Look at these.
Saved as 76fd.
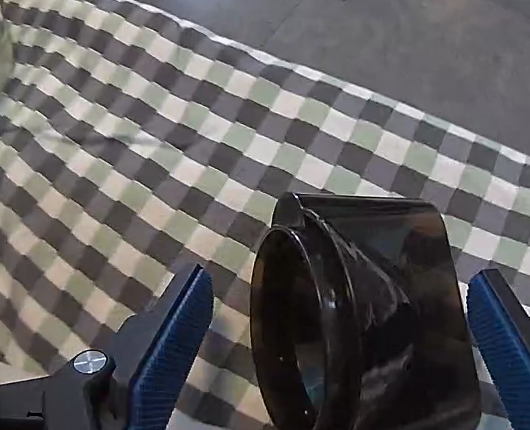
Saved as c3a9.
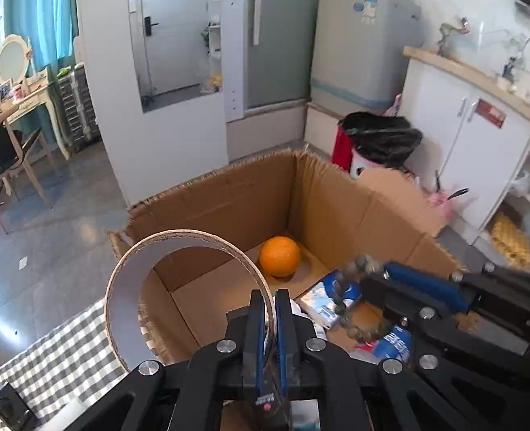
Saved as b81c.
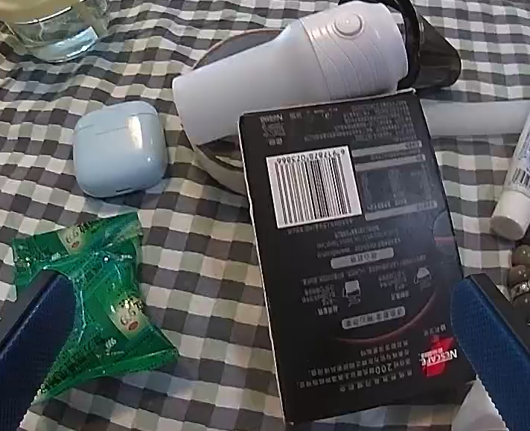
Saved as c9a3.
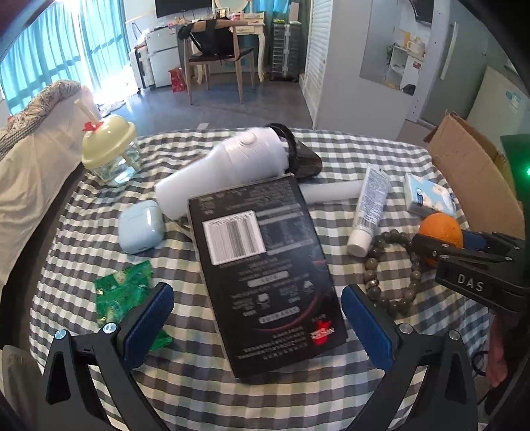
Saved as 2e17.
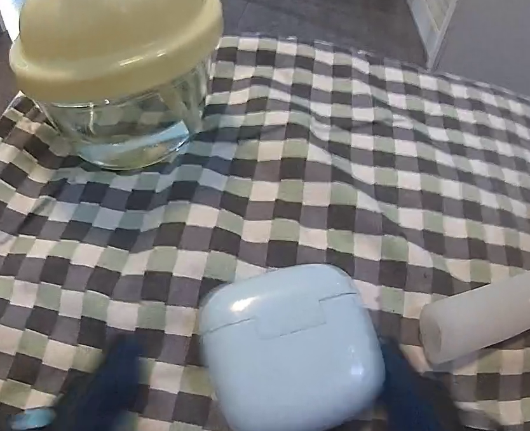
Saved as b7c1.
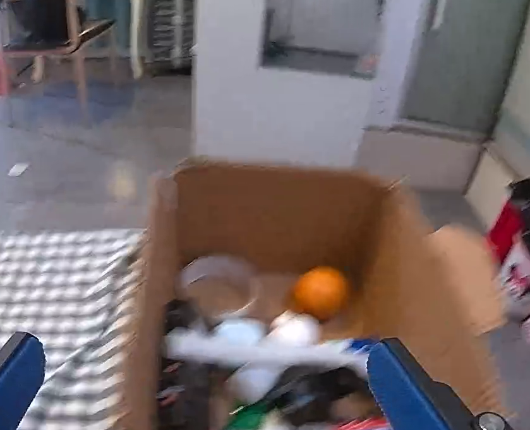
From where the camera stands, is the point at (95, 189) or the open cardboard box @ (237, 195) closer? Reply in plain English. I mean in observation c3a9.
Of the open cardboard box @ (237, 195) and the point at (95, 189), the one nearer the lens is the open cardboard box @ (237, 195).
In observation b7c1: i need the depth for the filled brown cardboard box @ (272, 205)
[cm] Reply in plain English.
In camera coordinates, the filled brown cardboard box @ (272, 205) has a depth of 40.8 cm.
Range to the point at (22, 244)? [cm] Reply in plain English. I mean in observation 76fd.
The estimated depth of the point at (22, 244) from the camera is 15.3 cm.
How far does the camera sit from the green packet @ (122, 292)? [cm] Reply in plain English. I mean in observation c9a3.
Along the camera's viewing axis, the green packet @ (122, 292) is 13.8 cm out.
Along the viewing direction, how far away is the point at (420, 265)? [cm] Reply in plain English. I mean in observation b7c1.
In camera coordinates, the point at (420, 265) has a depth of 33.8 cm.
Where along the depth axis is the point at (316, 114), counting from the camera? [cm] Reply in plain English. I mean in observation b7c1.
The range from the camera to the point at (316, 114) is 130.8 cm.
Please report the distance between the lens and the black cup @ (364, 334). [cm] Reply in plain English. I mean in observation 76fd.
The black cup @ (364, 334) sits 8.8 cm from the camera.
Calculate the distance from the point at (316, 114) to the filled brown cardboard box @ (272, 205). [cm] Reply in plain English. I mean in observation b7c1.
The 3D distance between the point at (316, 114) and the filled brown cardboard box @ (272, 205) comes to 97.6 cm.
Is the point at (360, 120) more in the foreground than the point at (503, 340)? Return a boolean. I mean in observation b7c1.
False
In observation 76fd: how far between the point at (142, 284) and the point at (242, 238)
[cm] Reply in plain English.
Measured in 3D, the distance from the point at (142, 284) to the point at (242, 238) is 3.7 cm.
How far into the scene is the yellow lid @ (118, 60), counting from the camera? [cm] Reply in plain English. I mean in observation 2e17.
The z-distance from the camera to the yellow lid @ (118, 60) is 10.8 cm.
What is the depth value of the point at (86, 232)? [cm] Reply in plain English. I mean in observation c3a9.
Seen from the camera, the point at (86, 232) lies at a depth of 102.6 cm.
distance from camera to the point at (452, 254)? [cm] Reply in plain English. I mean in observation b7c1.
The point at (452, 254) appears at a camera distance of 30.4 cm.
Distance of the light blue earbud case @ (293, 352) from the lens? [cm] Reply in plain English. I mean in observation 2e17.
The camera is separated from the light blue earbud case @ (293, 352) by 9.8 cm.
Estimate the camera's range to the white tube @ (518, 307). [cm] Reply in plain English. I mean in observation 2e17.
The z-distance from the camera to the white tube @ (518, 307) is 11.9 cm.
